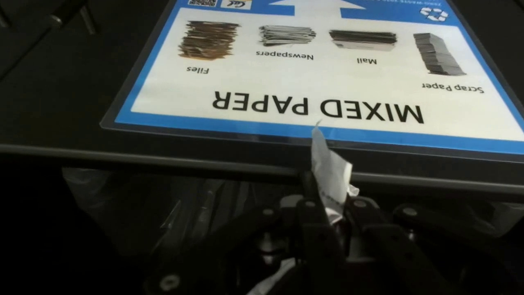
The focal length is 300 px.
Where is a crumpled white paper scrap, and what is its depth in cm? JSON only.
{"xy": [333, 172], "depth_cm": 14.8}
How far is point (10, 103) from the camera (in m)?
0.204
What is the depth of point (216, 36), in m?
0.262
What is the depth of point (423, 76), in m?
0.238
